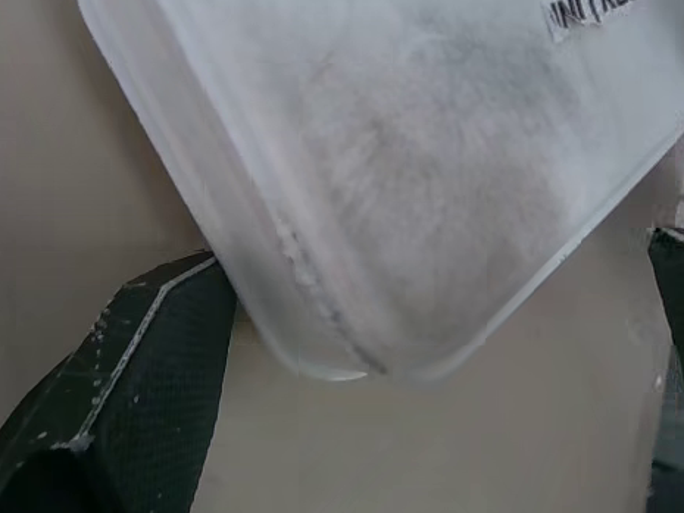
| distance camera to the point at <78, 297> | 8.9 cm. |
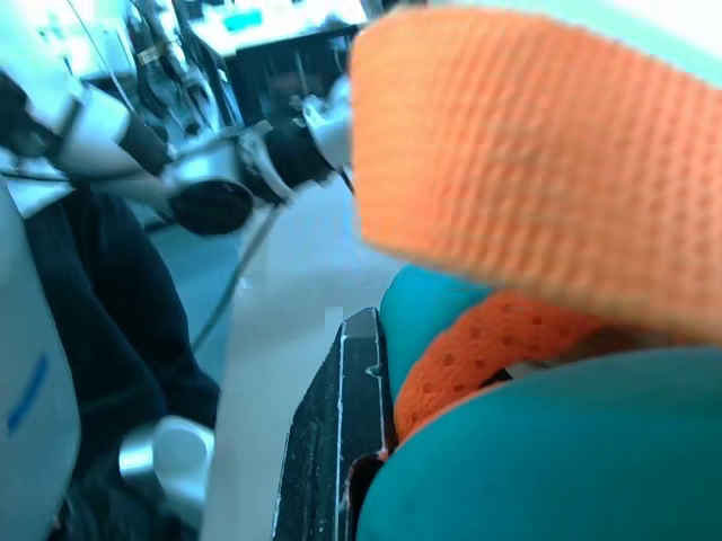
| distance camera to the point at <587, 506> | 4.5 cm. |
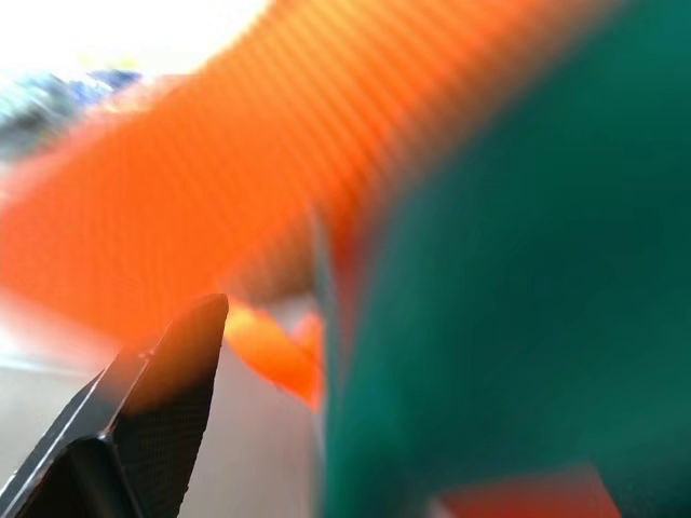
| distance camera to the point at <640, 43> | 7.3 cm. |
